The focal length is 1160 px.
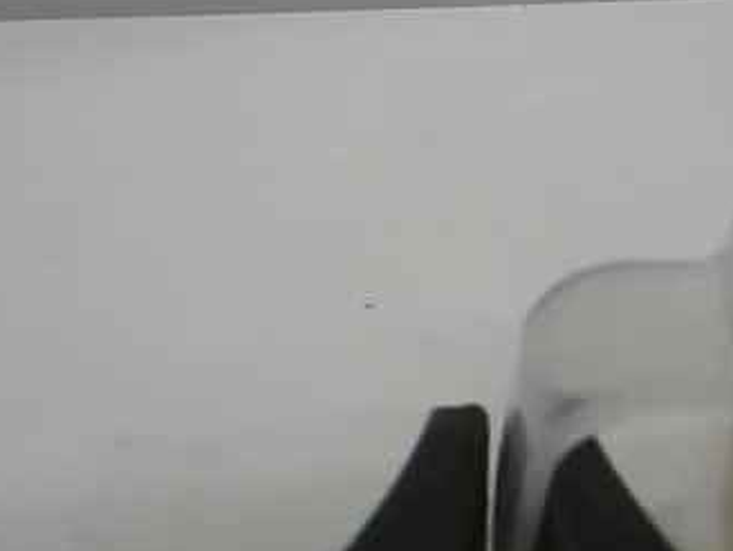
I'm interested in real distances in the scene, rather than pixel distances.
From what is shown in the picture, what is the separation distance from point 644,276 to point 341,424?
0.069 metres

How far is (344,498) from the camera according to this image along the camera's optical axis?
17.9cm

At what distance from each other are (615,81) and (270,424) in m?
0.133

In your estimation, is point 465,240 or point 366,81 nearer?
point 465,240

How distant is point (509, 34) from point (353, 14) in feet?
0.134

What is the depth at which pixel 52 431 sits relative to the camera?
7.45 inches

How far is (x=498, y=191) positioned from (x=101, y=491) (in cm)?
10.2

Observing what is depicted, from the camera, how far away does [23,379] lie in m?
0.198

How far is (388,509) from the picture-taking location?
98 millimetres

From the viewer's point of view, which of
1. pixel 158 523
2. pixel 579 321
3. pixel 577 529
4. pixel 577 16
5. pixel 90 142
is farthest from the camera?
pixel 577 16

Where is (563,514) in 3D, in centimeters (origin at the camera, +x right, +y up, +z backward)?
(1.6, -2.0, -9.5)

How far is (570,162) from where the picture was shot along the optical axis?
9.75 inches

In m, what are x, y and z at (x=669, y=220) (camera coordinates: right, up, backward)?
(0.062, 0.011, -0.232)

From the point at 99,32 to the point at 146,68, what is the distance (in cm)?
2.2

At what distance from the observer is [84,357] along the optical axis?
7.95 inches

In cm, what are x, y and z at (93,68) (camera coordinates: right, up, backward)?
(-6.2, 4.8, -27.5)

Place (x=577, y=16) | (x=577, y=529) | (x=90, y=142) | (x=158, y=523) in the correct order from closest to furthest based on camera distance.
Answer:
1. (x=577, y=529)
2. (x=158, y=523)
3. (x=90, y=142)
4. (x=577, y=16)

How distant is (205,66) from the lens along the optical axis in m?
0.276

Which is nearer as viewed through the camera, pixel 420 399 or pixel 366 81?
pixel 420 399

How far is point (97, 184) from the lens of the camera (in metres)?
0.239

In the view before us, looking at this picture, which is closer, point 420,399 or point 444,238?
point 420,399

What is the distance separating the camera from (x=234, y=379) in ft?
0.649

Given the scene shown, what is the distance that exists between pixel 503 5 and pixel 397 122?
89 mm
